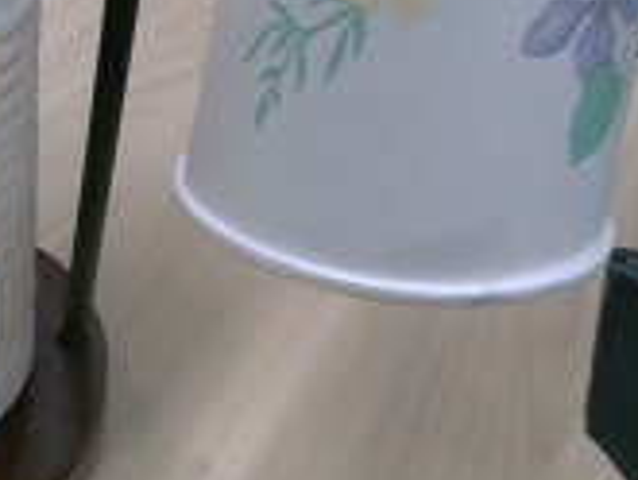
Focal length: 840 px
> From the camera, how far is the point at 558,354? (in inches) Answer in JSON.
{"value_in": 11.2}
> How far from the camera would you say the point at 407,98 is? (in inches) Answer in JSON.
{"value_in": 4.2}
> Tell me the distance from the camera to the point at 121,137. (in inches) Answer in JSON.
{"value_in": 12.2}
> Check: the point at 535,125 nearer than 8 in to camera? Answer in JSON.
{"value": true}
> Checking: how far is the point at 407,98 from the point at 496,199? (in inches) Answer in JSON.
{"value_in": 0.7}
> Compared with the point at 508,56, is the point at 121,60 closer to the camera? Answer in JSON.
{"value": false}
